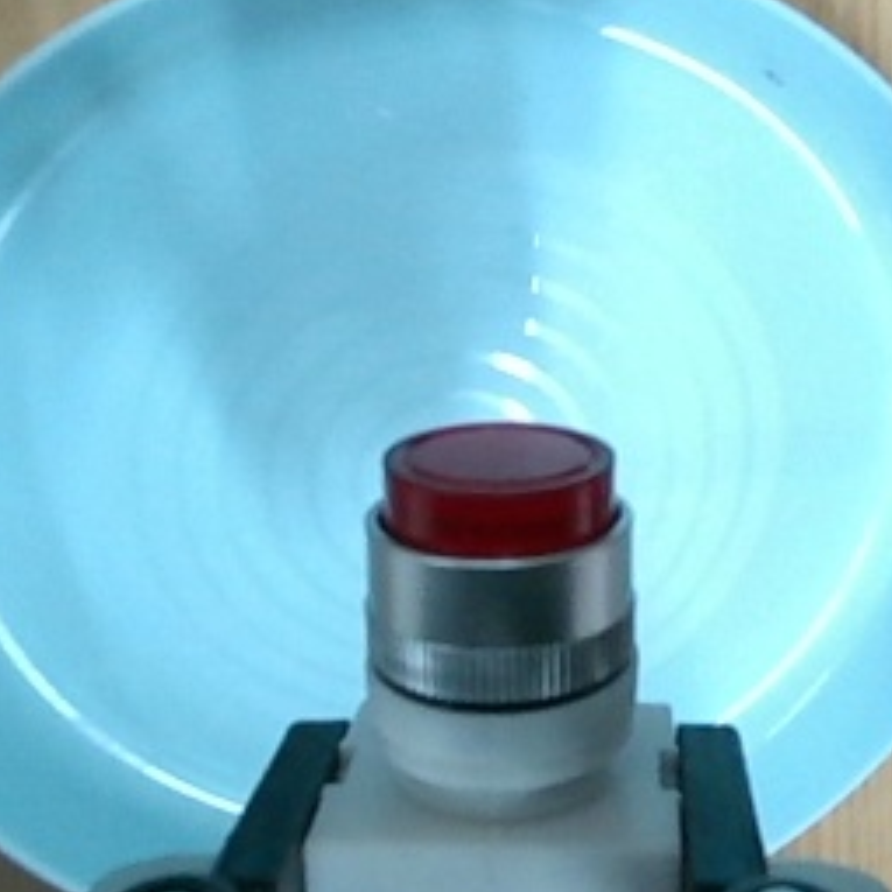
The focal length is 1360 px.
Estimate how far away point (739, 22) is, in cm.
18.7
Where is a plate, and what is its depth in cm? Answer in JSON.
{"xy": [166, 358], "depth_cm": 20.7}
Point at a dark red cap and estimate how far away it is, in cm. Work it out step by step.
Position in the image: (498, 491)
Endpoints: (386, 491), (613, 491)
Apparent size = 613 − 386 = 227 px
Actual size ≈ 2.2 cm
Distance = focal length × actual size ÷ apparent size = 1360 × 2.2 ÷ 227 = 13.2 cm
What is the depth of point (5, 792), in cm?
21.4
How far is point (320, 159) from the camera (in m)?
0.198
